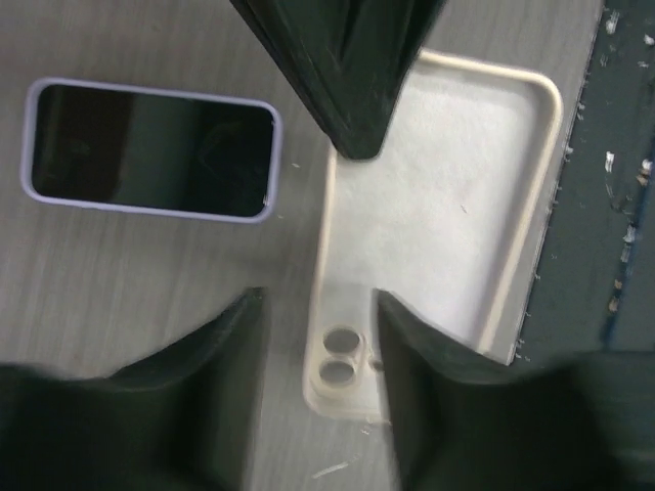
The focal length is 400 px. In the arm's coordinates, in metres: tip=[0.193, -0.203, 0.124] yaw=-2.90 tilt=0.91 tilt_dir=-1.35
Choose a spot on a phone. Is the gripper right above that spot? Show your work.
Phone: pixel (107, 145)
Spot straight below the gripper: (316, 281)
Gap right in the picture ≈ -0.128 m
Gap up in the picture ≈ 0.083 m
Picture right, in the arm's axes = (cos(yaw), sin(yaw)) = (cos(-2.90), sin(-2.90)) = (-0.971, -0.239)
Picture up, in the arm's axes = (-sin(yaw), cos(yaw)) = (0.239, -0.971)
Move = gap right × picture right + gap up × picture up = -0.128 × (-0.971, -0.239) + 0.083 × (0.239, -0.971) = (0.144, -0.050) m
New position = tip + move = (0.193, -0.203) + (0.144, -0.050) = (0.337, -0.253) m
Length of the move = √(0.144² + (-0.050)²) = 0.152 m
Lined up (within 0.02 m)? 0.152 ≥ 0.02, so no
